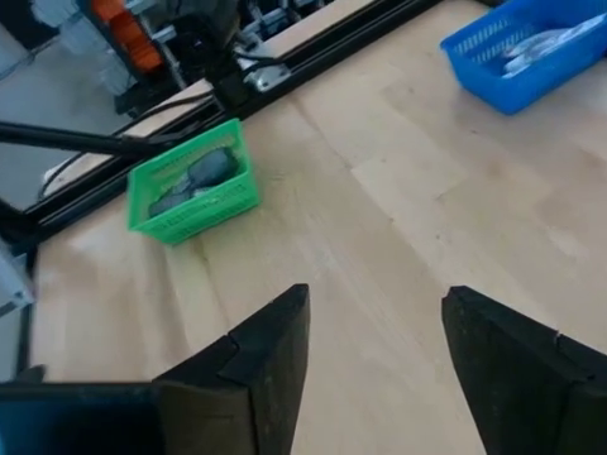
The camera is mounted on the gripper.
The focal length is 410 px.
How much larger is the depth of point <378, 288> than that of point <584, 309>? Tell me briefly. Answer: Looks like 7.8 cm.
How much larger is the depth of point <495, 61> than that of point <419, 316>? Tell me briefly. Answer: Looks like 13.8 cm.
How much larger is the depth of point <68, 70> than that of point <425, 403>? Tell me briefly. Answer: Looks like 335.7 cm.
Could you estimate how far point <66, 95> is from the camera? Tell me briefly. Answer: It's roughly 329.6 cm from the lens.
